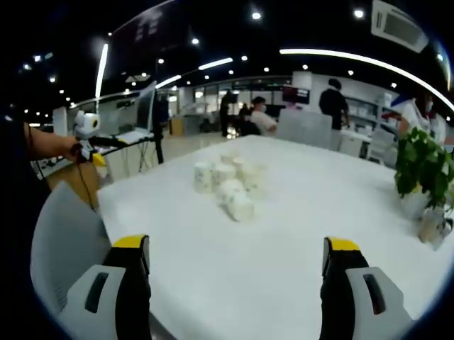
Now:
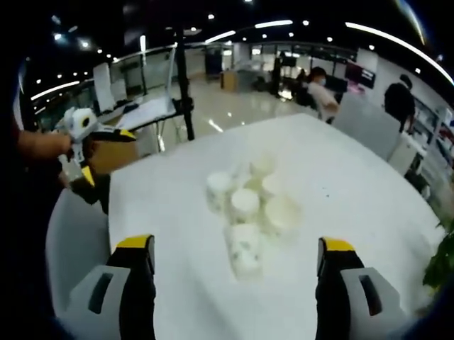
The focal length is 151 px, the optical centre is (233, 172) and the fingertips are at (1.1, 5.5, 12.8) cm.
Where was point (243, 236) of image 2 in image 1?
[232, 185]
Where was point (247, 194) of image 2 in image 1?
[226, 165]
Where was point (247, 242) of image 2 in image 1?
[236, 188]
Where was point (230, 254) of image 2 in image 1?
[225, 202]
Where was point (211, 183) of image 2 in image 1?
[197, 165]
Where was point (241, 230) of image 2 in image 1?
[229, 182]
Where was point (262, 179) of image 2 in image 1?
[232, 159]
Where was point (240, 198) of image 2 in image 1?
[222, 167]
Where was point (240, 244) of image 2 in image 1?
[232, 190]
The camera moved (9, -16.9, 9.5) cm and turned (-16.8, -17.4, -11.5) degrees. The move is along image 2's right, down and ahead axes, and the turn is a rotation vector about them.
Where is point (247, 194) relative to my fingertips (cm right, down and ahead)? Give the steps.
Same point in image 1: (226, 165)
Lens distortion: small
Without the rotation = (226, 165) rotated by (16.8, 17.4, 11.5) degrees = (280, 121)
Shift in y = 121 - 194 = -73 px
Pixels from centre = 121 - 172 = -51 px
Depth = (focal length * move down - pixels from centre * move ahead) / shift = (151 * (-16.9) - (-51) * 9.5) / (-73) = (-2551.9 - (-484.5)) / (-73) = -2067.4 / (-73) = 28.3 cm
Right of the camera ~ 2.7 cm
Down from the camera ~ 4.3 cm
From the fingertips = (right, down, depth) - fingertips = (2.7, 4.3, 28.3) - (1.1, 5.5, 12.8) = (1.6, -1.2, 15.5) cm
Would the fingertips close on that exact spot? no
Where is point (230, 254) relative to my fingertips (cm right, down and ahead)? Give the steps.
Same point in image 1: (225, 202)
Lens distortion: too large to triangulate
Depth ~ 27.0 cm
Right of the camera ~ -0.6 cm
Down from the camera ~ 16.6 cm
From the fingertips = (right, down, depth) - fingertips = (-0.6, 16.6, 27.0) - (1.1, 5.5, 12.8) = (-1.7, 11.1, 14.2) cm
Would the fingertips close on that exact spot? no
